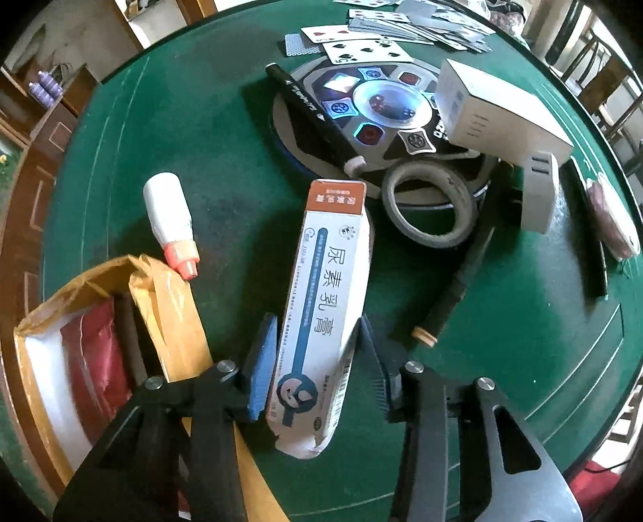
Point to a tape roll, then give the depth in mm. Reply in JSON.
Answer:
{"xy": [430, 204], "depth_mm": 140}

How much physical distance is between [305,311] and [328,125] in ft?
0.37

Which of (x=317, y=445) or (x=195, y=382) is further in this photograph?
(x=317, y=445)

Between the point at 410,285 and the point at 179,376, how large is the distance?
126 mm

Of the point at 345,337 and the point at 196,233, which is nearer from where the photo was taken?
the point at 345,337

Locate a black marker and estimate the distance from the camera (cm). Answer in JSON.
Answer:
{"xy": [314, 117], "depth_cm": 14.3}

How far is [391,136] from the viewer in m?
0.15

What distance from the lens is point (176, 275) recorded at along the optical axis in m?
0.12

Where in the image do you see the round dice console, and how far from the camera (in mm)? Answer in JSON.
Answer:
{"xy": [377, 117], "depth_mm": 157}

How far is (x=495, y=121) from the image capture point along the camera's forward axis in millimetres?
108

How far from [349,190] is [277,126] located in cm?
8.9

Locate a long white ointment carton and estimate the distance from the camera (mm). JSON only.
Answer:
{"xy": [321, 309], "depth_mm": 108}

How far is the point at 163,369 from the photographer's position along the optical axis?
0.09 m

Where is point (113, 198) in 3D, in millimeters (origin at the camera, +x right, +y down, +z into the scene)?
(-187, -59, 162)

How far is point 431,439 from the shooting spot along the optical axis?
0.05 metres

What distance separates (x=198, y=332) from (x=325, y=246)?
0.09m

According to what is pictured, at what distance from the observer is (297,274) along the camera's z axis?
113 mm

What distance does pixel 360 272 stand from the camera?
0.380 ft

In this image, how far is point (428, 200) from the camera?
140mm

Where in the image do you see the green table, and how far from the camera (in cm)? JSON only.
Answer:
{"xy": [200, 120], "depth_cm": 17.2}

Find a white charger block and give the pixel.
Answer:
[540, 192]

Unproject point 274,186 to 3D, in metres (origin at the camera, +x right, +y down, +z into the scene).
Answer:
(-0.028, -0.049, 0.149)

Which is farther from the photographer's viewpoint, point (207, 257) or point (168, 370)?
point (207, 257)
